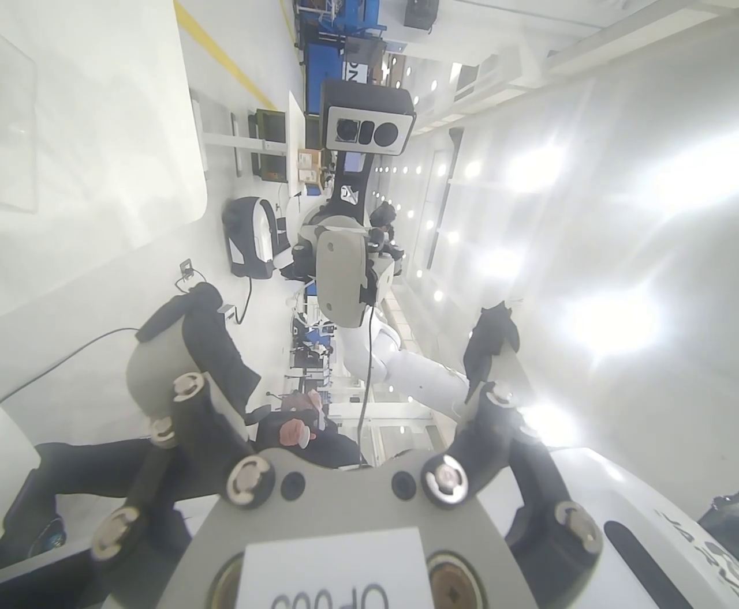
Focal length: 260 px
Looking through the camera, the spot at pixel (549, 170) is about 4.17 m away.
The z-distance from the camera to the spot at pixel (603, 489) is 0.29 m.
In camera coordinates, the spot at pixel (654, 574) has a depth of 0.23 m.
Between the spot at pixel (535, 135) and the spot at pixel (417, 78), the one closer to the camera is the spot at pixel (535, 135).
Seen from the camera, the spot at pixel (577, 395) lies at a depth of 3.86 m.
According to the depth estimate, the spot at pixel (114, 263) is 1.09 m from the camera.
